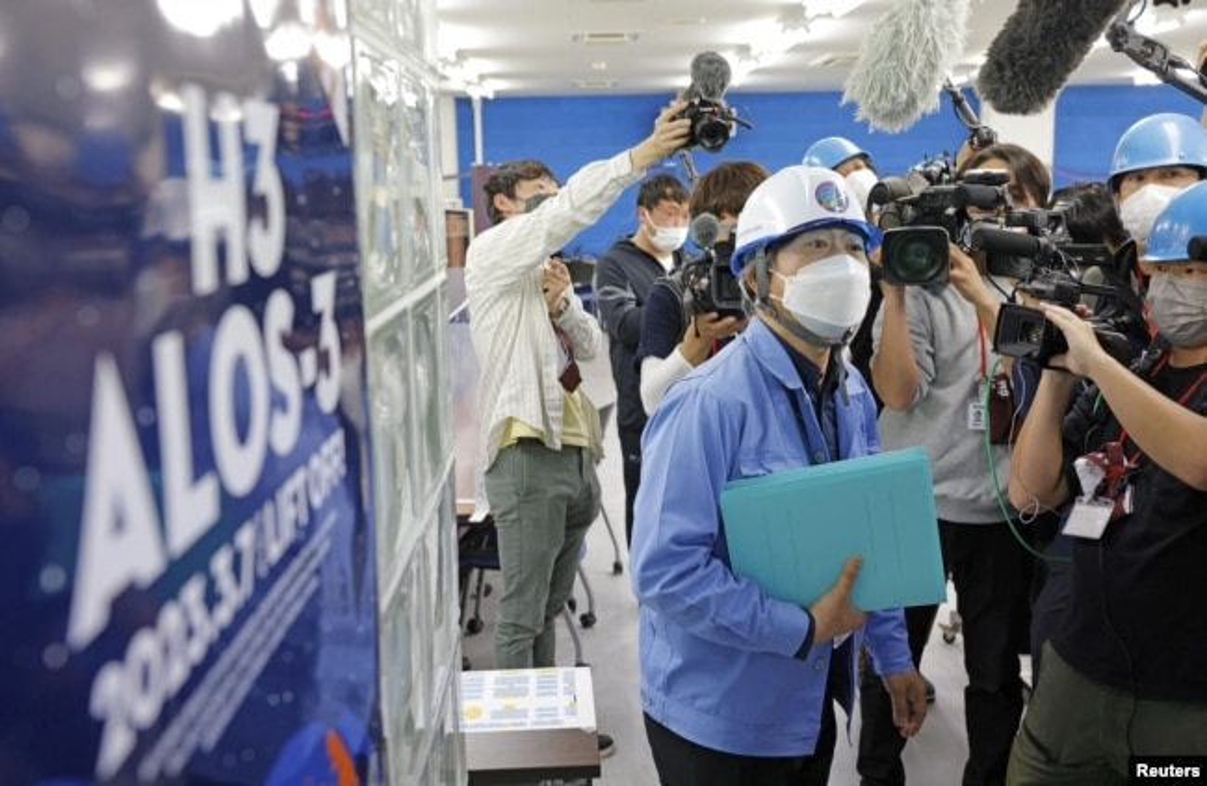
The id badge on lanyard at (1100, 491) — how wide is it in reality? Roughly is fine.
0.1 metres
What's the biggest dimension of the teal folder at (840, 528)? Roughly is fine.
0.3 metres
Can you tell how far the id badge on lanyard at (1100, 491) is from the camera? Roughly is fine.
2.0 metres
